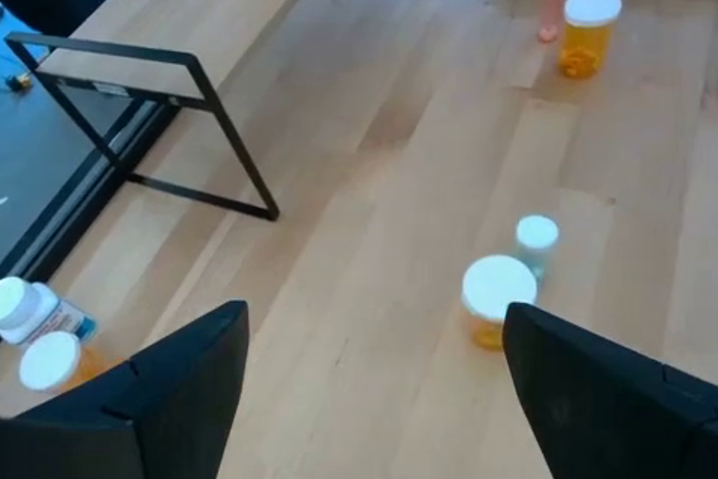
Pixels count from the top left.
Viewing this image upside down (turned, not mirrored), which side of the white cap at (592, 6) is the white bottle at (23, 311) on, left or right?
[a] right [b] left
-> [a]
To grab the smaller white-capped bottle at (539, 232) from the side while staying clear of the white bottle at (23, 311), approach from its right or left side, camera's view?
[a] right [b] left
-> [a]
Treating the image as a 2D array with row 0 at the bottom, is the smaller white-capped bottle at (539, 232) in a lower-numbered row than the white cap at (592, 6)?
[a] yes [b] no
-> [a]
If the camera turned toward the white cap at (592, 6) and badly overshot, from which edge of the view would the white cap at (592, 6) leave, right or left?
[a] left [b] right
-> [a]
